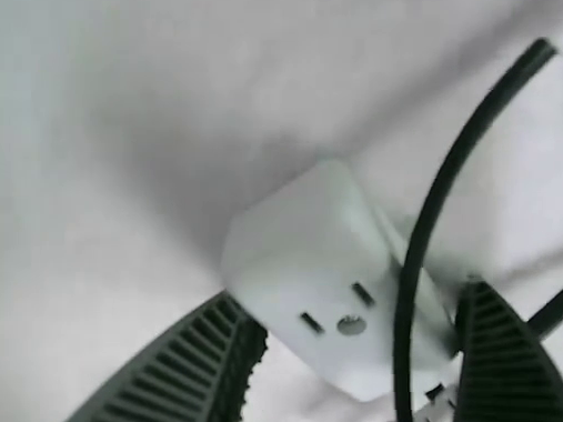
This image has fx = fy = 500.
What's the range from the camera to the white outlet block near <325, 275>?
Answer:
about 87 millimeters
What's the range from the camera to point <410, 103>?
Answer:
about 86 millimeters
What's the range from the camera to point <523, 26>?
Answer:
about 78 millimeters
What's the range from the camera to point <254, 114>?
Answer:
about 89 millimeters
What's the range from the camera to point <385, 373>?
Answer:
about 100 millimeters
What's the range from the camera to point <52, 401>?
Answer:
about 138 millimeters
